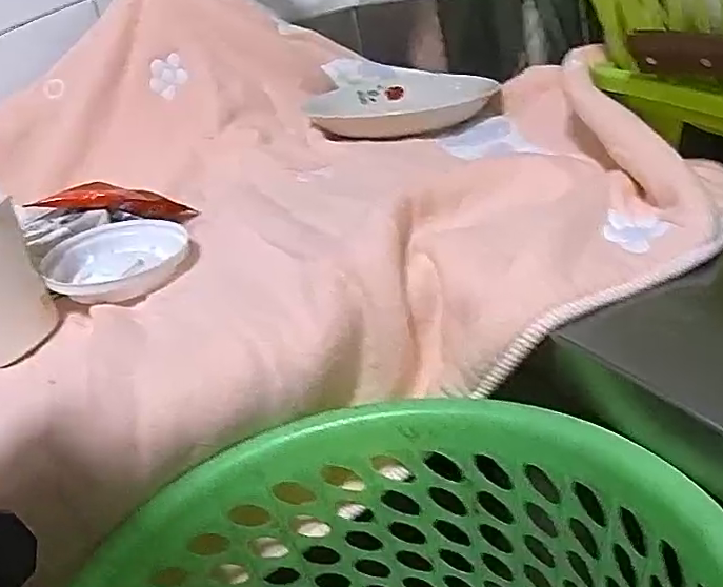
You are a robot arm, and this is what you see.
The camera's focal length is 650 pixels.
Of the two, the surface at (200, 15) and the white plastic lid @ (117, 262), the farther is the surface at (200, 15).
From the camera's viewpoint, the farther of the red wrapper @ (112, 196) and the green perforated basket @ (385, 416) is the red wrapper.
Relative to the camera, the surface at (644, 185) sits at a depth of 34.1 centimetres.
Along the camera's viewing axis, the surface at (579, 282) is 27.6 centimetres out.
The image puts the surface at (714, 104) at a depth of 35.0 centimetres.
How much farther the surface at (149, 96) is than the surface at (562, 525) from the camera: 35.6 centimetres.
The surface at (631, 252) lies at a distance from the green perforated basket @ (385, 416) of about 14.2 centimetres.
